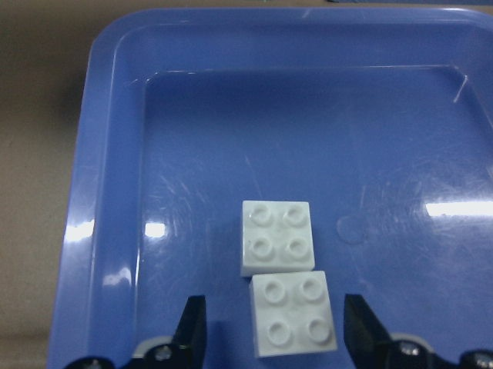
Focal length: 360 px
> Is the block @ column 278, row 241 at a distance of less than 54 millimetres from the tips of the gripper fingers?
yes
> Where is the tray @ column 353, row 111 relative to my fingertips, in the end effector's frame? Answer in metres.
0.055 metres right, then 0.096 metres up, then 0.078 metres forward
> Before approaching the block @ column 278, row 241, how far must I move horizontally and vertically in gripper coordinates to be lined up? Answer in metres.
0.002 metres right, then 0.031 metres up
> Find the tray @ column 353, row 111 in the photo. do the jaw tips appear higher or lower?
lower
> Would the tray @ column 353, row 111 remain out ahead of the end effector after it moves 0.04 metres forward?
yes
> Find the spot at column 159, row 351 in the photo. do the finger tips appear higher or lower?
higher
